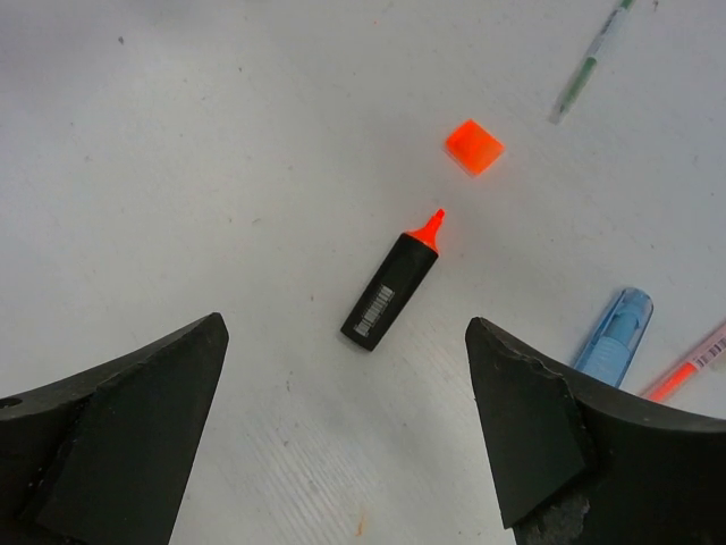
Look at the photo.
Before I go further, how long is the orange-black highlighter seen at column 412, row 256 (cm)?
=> About 10.0 cm, I think.
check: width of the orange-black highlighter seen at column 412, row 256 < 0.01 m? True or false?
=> false
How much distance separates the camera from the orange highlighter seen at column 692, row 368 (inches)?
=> The camera is 9.9 in from the orange highlighter seen at column 692, row 368.
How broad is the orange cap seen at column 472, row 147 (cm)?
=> About 3.2 cm across.
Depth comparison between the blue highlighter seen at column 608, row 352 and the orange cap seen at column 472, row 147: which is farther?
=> My answer is the orange cap.
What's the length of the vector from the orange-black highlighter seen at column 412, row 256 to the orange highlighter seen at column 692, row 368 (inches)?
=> About 6.8 in.
